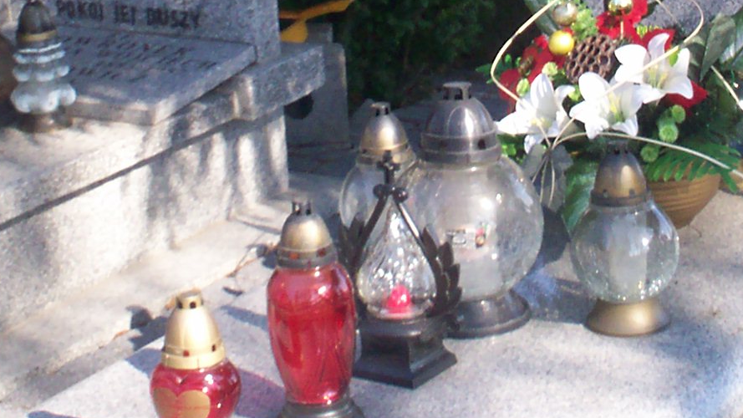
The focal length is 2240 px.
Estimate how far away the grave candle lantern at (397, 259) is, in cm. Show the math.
Edges: (391, 159), (394, 385)
Actual size ≈ 32.6 cm
Size in pixels = √((394 − 391)² + (385 − 159)²) = 226 px
Depth = focal length × actual size / size in pixels = 2240 × 32.6 / 226 = 323.1 cm
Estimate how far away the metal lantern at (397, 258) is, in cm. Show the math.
Edges: (391, 157), (394, 385)
Actual size ≈ 32.8 cm
Size in pixels = √((394 − 391)² + (385 − 157)²) = 228 px
Depth = focal length × actual size / size in pixels = 2240 × 32.8 / 228 = 322.2 cm
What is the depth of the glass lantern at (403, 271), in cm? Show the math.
Edges: (390, 156), (393, 385)
Actual size ≈ 32.8 cm
Size in pixels = √((393 − 390)² + (385 − 156)²) = 229 px
Depth = focal length × actual size / size in pixels = 2240 × 32.8 / 229 = 320.8 cm
